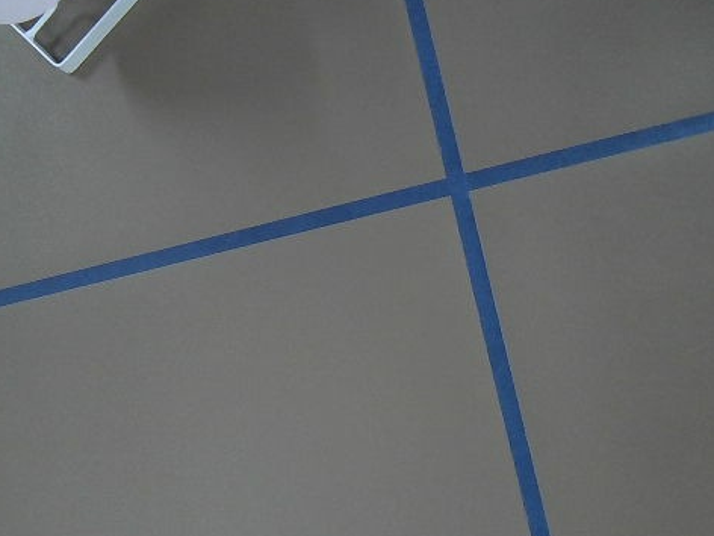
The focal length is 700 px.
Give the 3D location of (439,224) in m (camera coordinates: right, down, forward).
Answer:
(0.046, -0.024, 0.397)

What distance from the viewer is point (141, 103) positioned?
411mm

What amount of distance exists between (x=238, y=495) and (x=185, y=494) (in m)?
0.032

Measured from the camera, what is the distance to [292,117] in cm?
40.4

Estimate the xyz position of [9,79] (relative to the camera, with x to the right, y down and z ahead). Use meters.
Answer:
(-0.208, -0.113, 0.417)

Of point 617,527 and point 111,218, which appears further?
point 111,218

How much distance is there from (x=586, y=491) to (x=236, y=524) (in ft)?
0.647

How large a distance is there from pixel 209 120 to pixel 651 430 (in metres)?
0.300

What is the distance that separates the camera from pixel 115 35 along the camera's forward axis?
0.413 m

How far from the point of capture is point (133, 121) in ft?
1.348

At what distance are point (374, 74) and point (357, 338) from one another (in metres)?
0.149

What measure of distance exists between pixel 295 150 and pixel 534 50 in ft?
0.466

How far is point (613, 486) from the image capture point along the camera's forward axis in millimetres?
386

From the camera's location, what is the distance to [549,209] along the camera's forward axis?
0.393 meters

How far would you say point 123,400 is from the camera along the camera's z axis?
1.336 feet

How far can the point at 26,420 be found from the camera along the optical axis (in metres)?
0.411

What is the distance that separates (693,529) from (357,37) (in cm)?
32.6

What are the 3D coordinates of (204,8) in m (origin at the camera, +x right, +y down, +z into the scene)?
(-0.088, -0.150, 0.409)

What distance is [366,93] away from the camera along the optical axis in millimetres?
401
